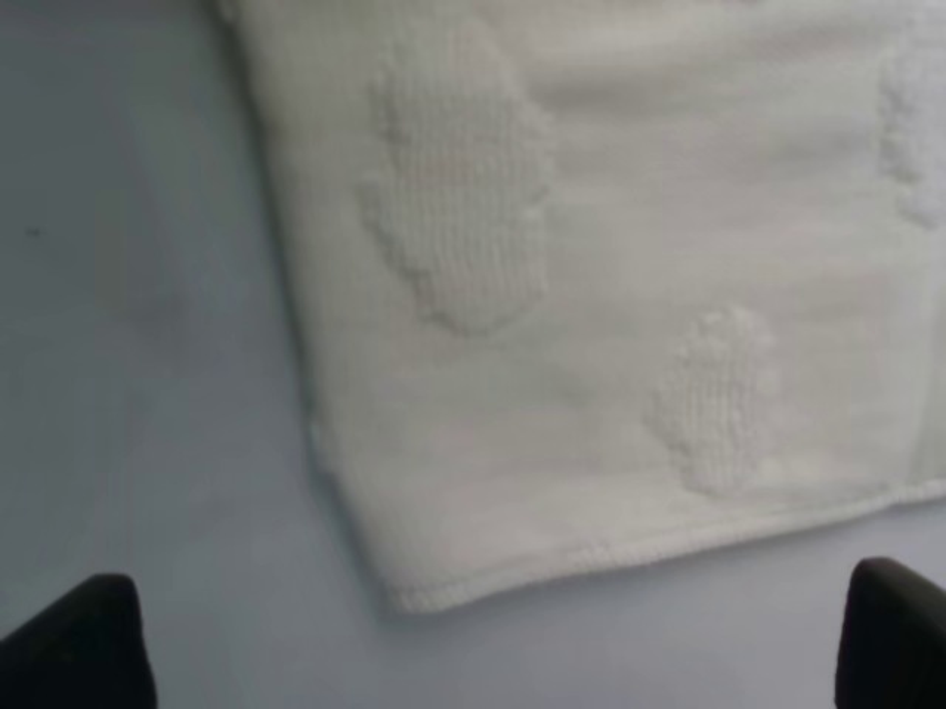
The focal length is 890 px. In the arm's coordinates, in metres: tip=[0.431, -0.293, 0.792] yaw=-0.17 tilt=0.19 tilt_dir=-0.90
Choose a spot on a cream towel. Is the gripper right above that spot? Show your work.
Cream towel: at (612, 244)
Spot straight below the gripper: (459, 404)
Offset right in the picture ≈ 0.028 m
Offset up in the picture ≈ 0.027 m
Picture right, in the arm's axes = (cos(yaw), sin(yaw)) = (cos(-0.17), sin(-0.17)) = (0.986, -0.169)
Picture up, in the arm's axes = (-sin(yaw), cos(yaw)) = (0.169, 0.986)
Move = offset right * picture right + offset up * picture up = 0.028 * (0.986, -0.169) + 0.027 * (0.169, 0.986) = (0.032, 0.022) m
New position = tip + move = (0.431, -0.293) + (0.032, 0.022) = (0.463, -0.271) m
Distance to move = sqrt(0.032^2 + 0.022^2) = 0.039 m
Lined up (within 0.02 m)? 0.039 >= 0.02, so no
